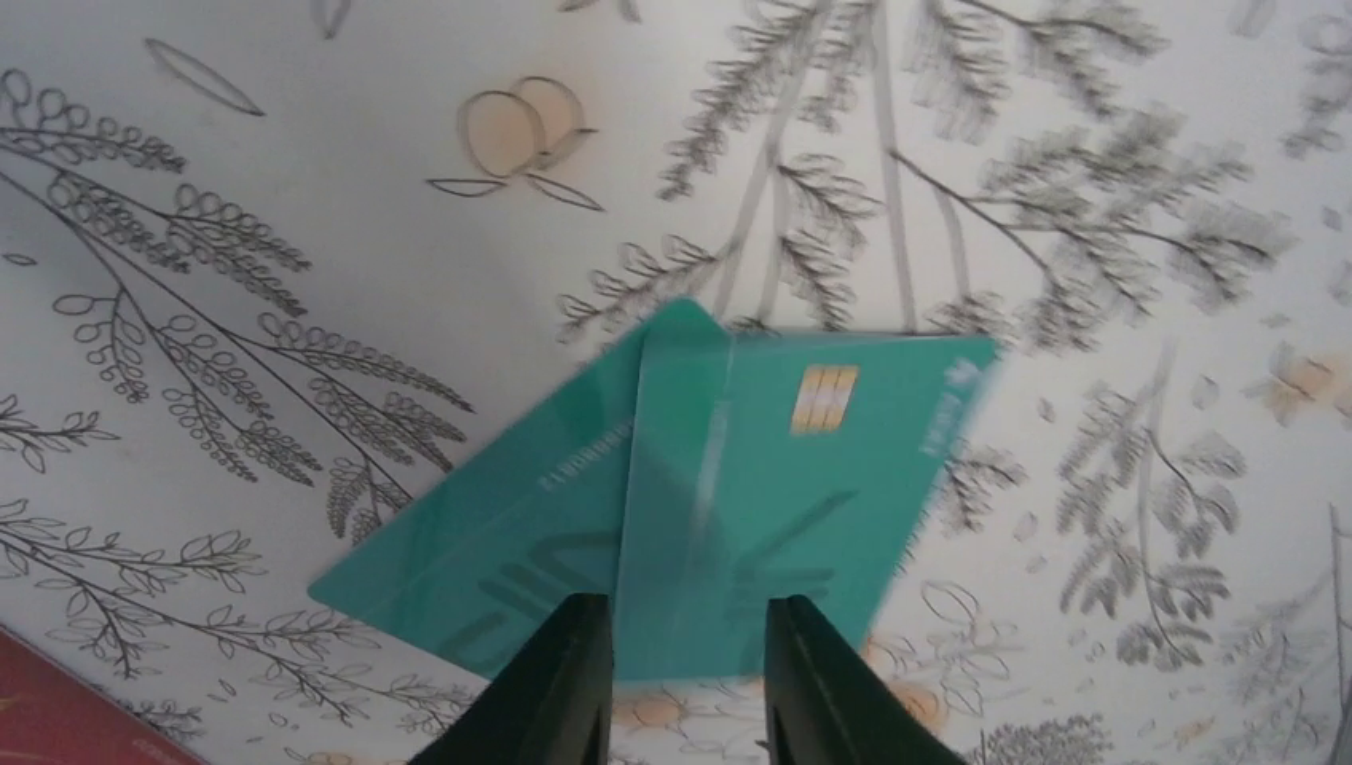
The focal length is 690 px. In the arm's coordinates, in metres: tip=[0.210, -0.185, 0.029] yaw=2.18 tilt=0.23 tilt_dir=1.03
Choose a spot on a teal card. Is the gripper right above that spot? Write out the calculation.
Teal card: at (504, 542)
Where the gripper would land: (677, 502)
Error right in the image: about -0.029 m
Error up in the image: about -0.005 m
Image right, in the arm's axes = (cos(yaw), sin(yaw)) = (cos(2.18), sin(2.18)) = (-0.572, 0.820)
Image up, in the arm's axes = (-sin(yaw), cos(yaw)) = (-0.820, -0.572)
Move = error right * image right + error up * image up = -0.029 * (-0.572, 0.820) + (-0.005) * (-0.820, -0.572) = (0.021, -0.021) m
Goal = tip + move = (0.210, -0.185) + (0.021, -0.021) = (0.231, -0.206) m
Distance to move = sqrt(0.021^2 + (-0.021)^2) = 0.030 m
Lined up (within 0.02 m)? 0.030 >= 0.02, so no
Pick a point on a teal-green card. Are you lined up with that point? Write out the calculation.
Teal-green card: at (796, 429)
Where the gripper would land: (677, 502)
Error right in the image: about 0.019 m
Error up in the image: about 0.013 m
Image right, in the arm's axes = (cos(yaw), sin(yaw)) = (cos(2.18), sin(2.18)) = (-0.572, 0.820)
Image up, in the arm's axes = (-sin(yaw), cos(yaw)) = (-0.820, -0.572)
Move = error right * image right + error up * image up = 0.019 * (-0.572, 0.820) + 0.013 * (-0.820, -0.572) = (-0.022, 0.008) m
Goal = tip + move = (0.210, -0.185) + (-0.022, 0.008) = (0.188, -0.177) m
Distance to move = sqrt((-0.022)^2 + 0.008^2) = 0.023 m
Lined up (within 0.02 m)? 0.023 >= 0.02, so no
